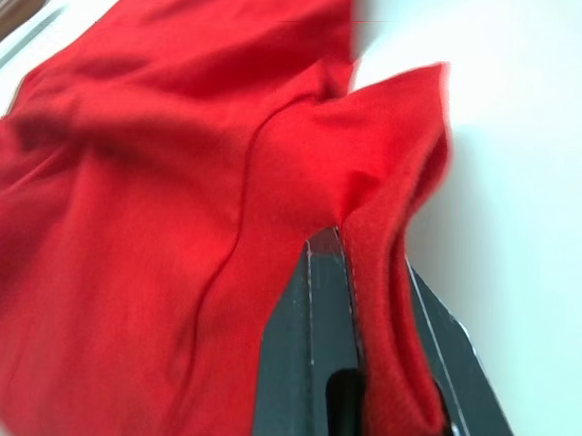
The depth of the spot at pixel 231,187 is 14.9 centimetres.
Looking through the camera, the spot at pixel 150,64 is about 22.3 centimetres away.
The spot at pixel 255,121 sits 15.3 centimetres from the camera.
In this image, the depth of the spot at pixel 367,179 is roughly 10.5 centimetres.
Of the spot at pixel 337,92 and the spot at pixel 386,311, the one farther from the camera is the spot at pixel 337,92.
